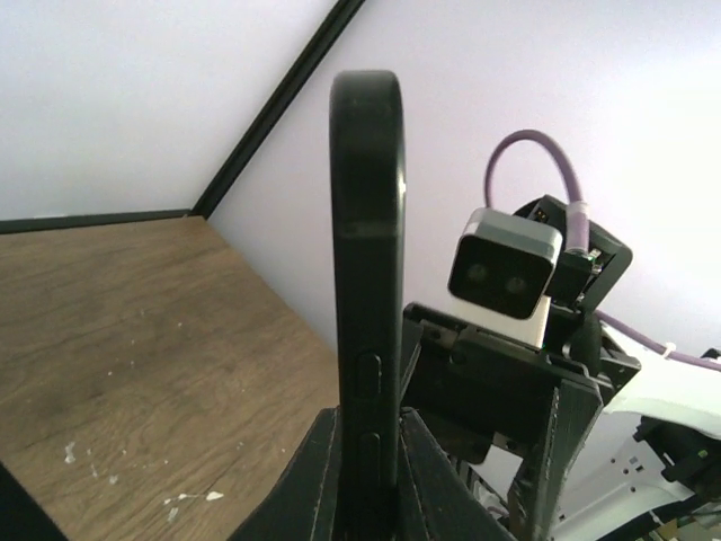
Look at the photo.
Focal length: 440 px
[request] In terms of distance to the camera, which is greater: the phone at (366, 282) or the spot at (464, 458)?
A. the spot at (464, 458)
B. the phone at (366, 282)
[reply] A.
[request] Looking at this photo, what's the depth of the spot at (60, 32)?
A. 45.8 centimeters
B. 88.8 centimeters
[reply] A.
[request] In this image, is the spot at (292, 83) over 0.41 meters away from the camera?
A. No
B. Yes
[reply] B.
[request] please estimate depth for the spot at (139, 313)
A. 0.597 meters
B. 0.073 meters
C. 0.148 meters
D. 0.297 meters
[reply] A.
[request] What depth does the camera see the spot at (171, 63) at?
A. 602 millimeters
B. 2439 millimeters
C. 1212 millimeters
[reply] A.
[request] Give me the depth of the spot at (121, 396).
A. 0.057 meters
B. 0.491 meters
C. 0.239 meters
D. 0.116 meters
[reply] B.
